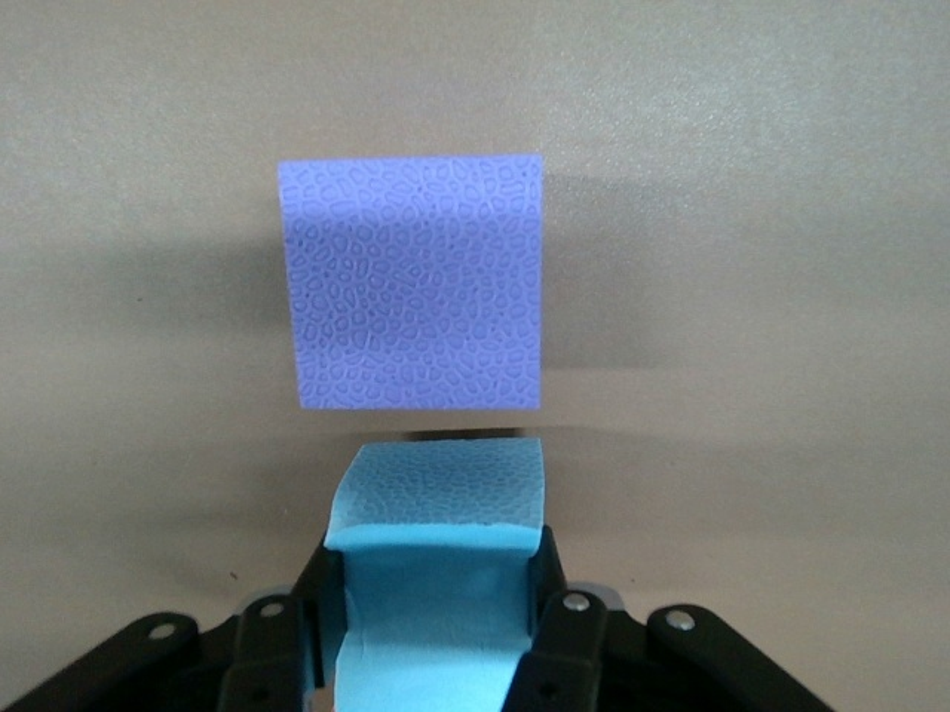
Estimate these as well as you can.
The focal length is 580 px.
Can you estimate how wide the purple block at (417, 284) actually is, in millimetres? Somewhere near 58 millimetres.
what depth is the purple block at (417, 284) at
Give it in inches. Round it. The depth is 5 inches.
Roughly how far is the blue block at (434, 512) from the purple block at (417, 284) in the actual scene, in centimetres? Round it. roughly 6 centimetres
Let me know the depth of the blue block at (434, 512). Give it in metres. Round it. Around 0.14 metres.
